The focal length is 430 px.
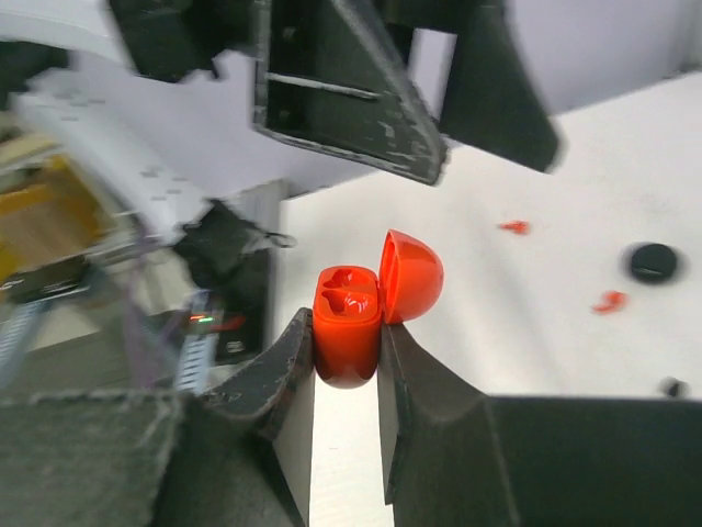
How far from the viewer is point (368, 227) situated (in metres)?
0.618

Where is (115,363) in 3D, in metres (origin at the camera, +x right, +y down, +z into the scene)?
(-0.346, 0.142, 0.618)

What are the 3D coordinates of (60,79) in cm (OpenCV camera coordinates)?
(-28.7, -18.4, 41.5)

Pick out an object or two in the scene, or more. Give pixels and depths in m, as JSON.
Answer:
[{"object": "red charging case", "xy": [348, 324], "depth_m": 0.118}]

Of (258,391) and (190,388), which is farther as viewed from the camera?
(190,388)

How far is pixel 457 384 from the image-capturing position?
8.3cm

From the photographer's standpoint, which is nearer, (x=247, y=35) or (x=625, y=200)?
(x=247, y=35)

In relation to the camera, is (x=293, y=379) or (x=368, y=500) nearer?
(x=293, y=379)

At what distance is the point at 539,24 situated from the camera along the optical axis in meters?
0.672

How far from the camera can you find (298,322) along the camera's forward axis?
0.127 metres

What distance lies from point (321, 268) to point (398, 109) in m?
0.444

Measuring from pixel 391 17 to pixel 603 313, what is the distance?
34.7 centimetres

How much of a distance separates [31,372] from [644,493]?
847 millimetres

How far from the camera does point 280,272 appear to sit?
0.604 meters

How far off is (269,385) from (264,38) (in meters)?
0.136

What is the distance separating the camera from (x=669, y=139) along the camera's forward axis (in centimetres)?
56.2

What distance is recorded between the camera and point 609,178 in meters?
0.542

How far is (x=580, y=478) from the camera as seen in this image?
3.0cm
